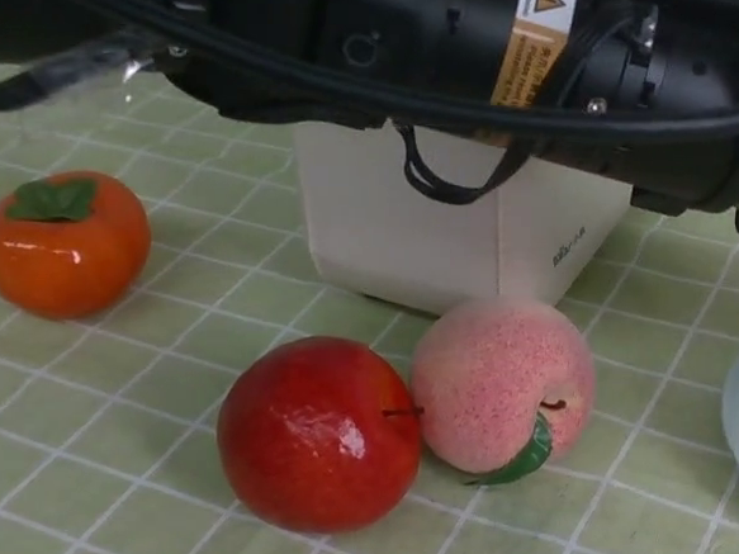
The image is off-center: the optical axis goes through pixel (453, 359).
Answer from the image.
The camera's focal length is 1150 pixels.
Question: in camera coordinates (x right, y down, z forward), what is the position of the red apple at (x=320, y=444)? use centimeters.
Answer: (-5.2, 3.3, 44.0)

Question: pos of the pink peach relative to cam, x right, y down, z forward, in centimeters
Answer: (2.1, -0.1, 46.1)

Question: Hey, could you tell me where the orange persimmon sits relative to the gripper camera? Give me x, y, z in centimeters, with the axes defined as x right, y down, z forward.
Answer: (-19.7, -6.1, 58.5)

